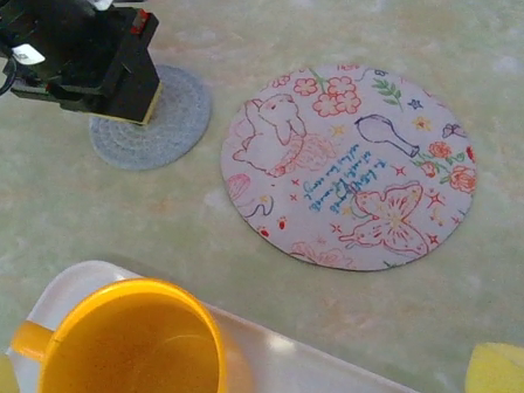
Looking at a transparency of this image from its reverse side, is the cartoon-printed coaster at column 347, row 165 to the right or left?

left

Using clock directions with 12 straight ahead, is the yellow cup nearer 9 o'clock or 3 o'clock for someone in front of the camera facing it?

3 o'clock

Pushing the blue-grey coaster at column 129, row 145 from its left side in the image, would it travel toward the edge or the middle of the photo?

the middle

